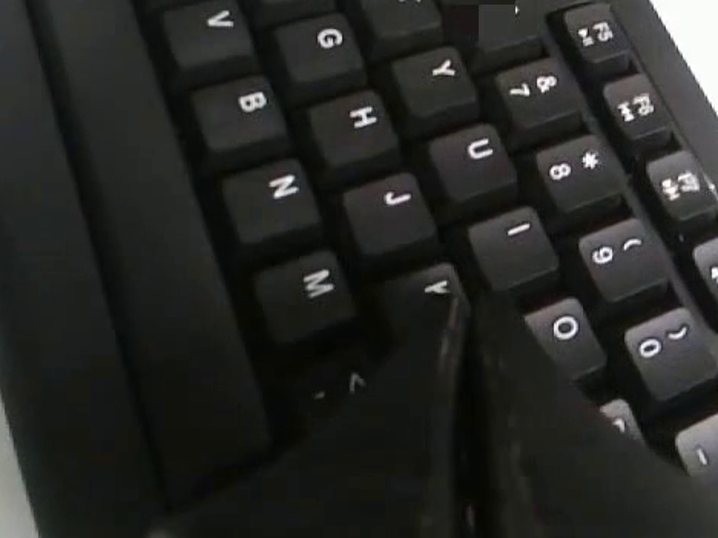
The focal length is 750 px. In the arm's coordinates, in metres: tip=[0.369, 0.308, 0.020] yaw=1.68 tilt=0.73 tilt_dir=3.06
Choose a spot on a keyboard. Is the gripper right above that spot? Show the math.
Keyboard: at (303, 88)
Where the gripper would land: (454, 393)
Error right in the image ≈ -0.030 m
Error up in the image ≈ 0.057 m
Image right, in the arm's axes = (cos(yaw), sin(yaw)) = (cos(1.68), sin(1.68)) = (-0.109, 0.994)
Image up, in the arm's axes = (-sin(yaw), cos(yaw)) = (-0.994, -0.109)
Move = error right × image right + error up × image up = -0.030 × (-0.109, 0.994) + 0.057 × (-0.994, -0.109) = (-0.053, -0.036) m
New position = tip + move = (0.369, 0.308) + (-0.053, -0.036) = (0.316, 0.272) m
Length of the move = √((-0.053)² + (-0.036)²) = 0.064 m
Lined up (within 0.02 m)? 0.064 ≥ 0.02, so no
